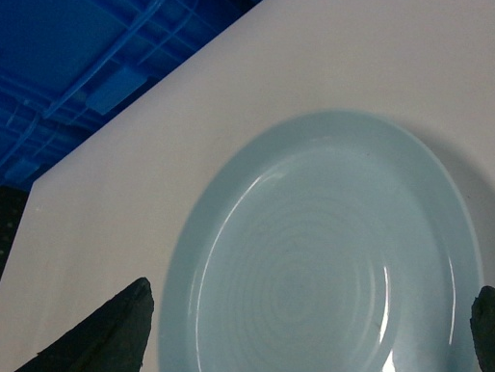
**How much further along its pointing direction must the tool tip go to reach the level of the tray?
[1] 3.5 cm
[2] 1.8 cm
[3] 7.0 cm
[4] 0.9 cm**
3

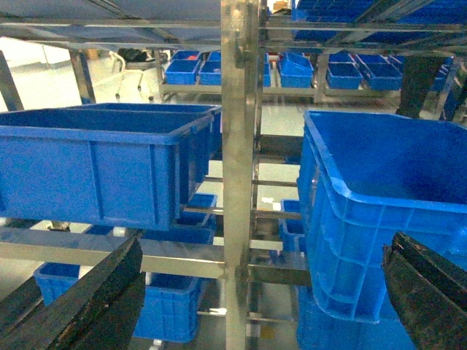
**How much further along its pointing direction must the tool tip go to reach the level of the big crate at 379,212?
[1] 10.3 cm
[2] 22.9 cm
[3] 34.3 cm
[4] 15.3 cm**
4

